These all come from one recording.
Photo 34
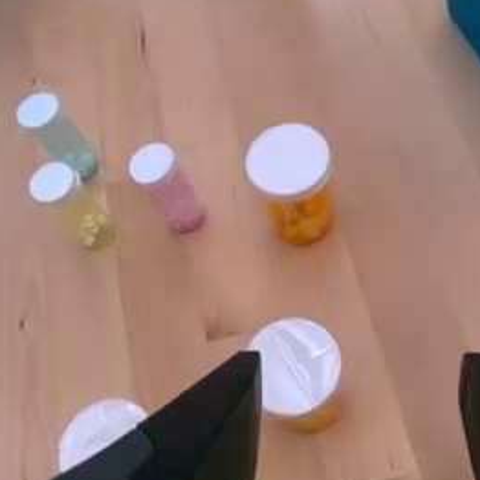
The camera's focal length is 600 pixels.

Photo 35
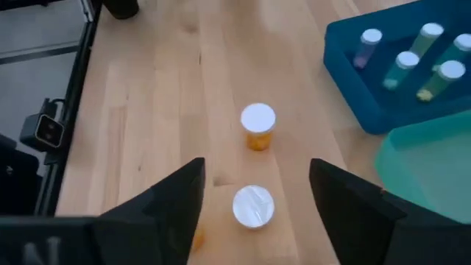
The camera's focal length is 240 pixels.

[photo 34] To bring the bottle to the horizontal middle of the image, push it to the right.
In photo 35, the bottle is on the right.
